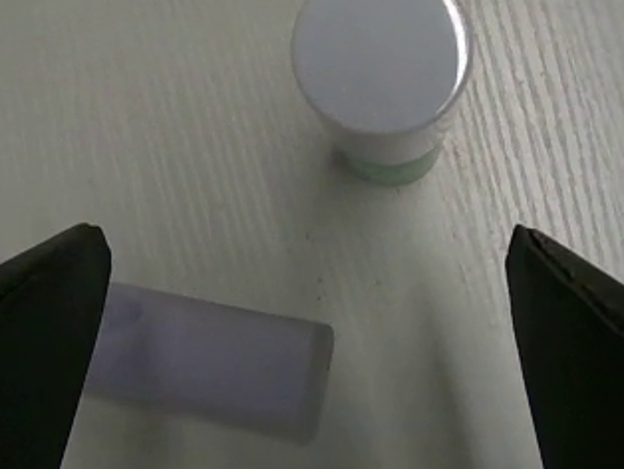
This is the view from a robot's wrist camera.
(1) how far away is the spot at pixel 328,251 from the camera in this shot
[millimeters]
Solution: Its depth is about 240 mm.
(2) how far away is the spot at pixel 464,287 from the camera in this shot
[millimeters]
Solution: Its depth is about 236 mm.
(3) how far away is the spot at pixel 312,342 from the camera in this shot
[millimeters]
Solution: Its depth is about 219 mm.
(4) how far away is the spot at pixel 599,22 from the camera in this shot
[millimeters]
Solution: Its depth is about 231 mm.
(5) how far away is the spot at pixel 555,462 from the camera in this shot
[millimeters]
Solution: Its depth is about 125 mm.
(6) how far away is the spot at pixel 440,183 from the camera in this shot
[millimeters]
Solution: Its depth is about 236 mm.
